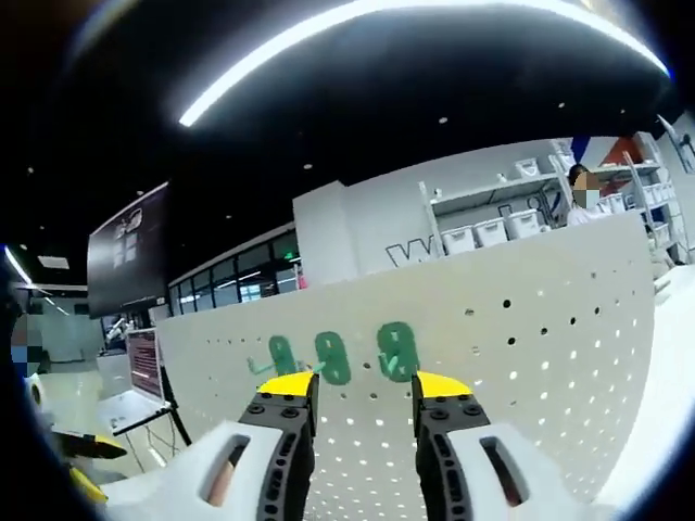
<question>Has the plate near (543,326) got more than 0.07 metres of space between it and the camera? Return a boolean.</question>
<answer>True</answer>
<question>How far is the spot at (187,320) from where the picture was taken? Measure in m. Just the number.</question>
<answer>0.250</answer>
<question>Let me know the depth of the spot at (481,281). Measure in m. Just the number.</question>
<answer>0.131</answer>
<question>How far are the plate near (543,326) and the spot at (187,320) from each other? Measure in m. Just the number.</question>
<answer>0.391</answer>
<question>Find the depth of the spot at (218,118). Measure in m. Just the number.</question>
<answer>1.434</answer>
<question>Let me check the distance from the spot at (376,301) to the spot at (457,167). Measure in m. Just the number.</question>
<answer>2.897</answer>
